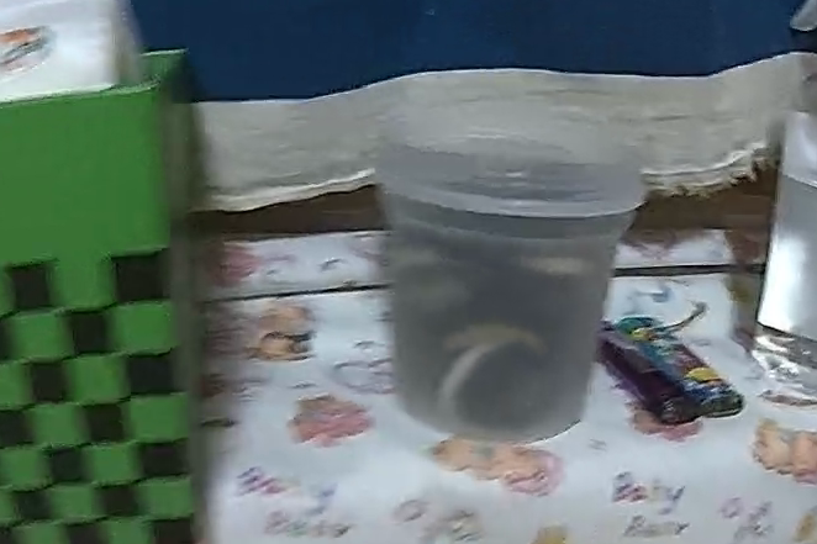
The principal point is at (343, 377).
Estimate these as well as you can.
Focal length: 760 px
If the camera's axes are x right, y down, z forward, what are the coordinates of the frosted plastic cup relative to the camera, in cm?
Answer:
(5.3, -2.9, 24.5)
